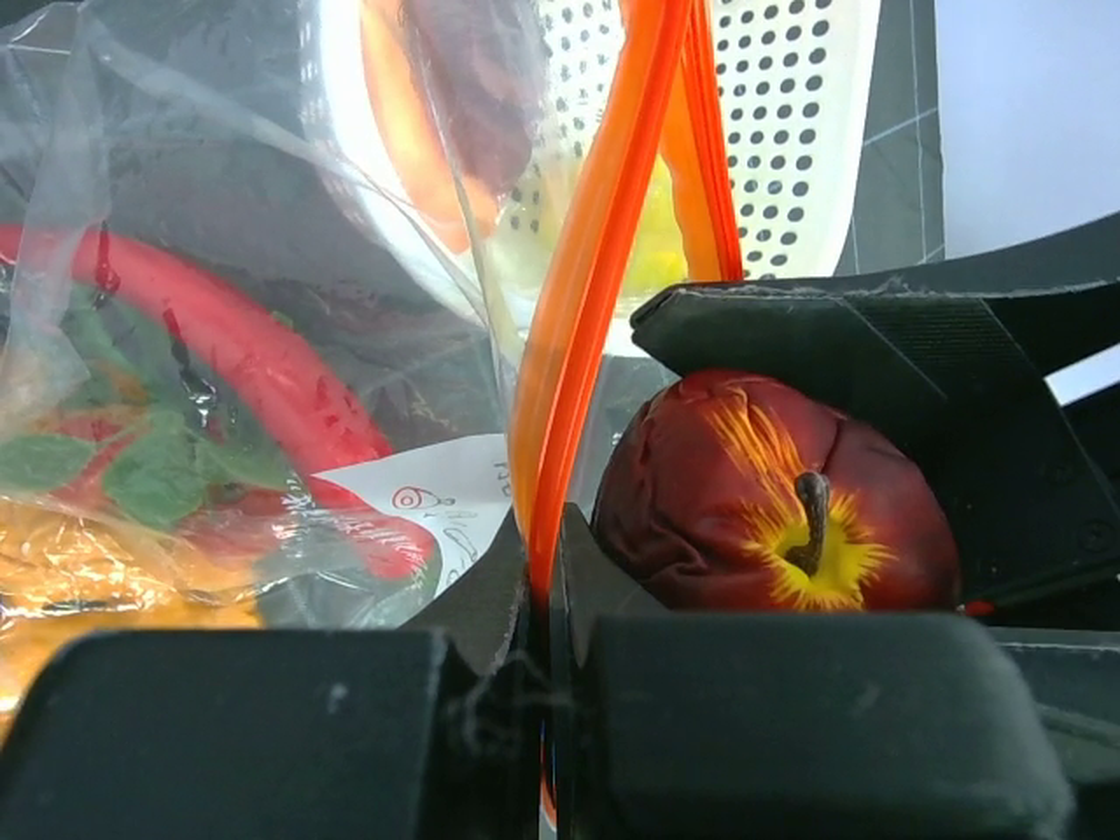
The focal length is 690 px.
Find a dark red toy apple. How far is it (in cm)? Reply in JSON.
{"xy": [748, 497], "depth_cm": 11.4}
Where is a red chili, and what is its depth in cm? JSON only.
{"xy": [305, 406], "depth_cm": 24.4}
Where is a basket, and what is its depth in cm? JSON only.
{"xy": [795, 56], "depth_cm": 31.0}
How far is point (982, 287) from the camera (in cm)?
12.6
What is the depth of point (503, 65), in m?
0.265
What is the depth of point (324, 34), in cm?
23.3
